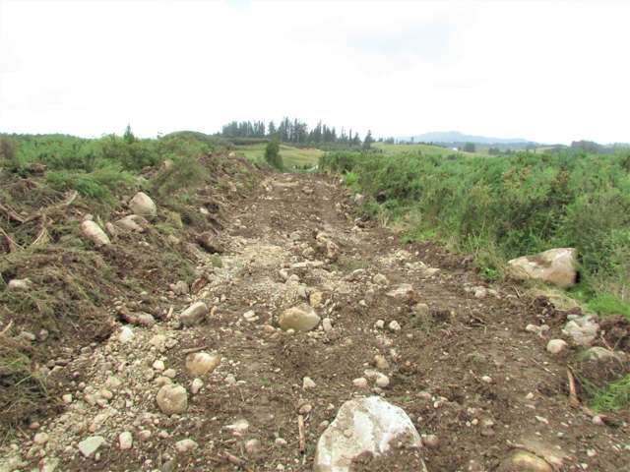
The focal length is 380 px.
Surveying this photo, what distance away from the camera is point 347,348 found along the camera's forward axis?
3252mm

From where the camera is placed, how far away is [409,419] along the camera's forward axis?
2.34 meters

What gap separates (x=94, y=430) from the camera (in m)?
2.31

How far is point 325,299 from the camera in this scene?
411 cm

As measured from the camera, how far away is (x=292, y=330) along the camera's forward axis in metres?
3.51

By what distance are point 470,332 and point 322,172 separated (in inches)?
872

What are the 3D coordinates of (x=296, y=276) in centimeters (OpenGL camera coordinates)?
(-23, -51, -471)

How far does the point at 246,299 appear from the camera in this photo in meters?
4.14

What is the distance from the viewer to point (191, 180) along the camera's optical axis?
842cm

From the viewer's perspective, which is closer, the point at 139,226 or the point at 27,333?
the point at 27,333

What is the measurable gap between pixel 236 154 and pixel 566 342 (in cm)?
1837

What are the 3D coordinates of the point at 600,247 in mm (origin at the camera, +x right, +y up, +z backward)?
(3418, -135, -4527)

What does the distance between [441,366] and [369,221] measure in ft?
19.7

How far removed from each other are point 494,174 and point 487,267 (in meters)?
3.73

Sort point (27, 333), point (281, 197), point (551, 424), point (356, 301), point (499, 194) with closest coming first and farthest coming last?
point (551, 424) < point (27, 333) < point (356, 301) < point (499, 194) < point (281, 197)

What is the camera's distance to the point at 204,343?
319cm

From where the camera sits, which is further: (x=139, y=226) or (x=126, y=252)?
(x=139, y=226)

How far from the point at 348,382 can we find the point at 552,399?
140cm

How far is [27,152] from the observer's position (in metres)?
6.67

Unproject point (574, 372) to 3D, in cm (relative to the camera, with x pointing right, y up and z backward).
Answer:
(198, -104, -288)

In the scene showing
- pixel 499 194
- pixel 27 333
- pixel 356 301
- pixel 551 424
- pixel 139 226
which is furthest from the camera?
pixel 499 194

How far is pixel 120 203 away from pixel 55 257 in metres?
2.25
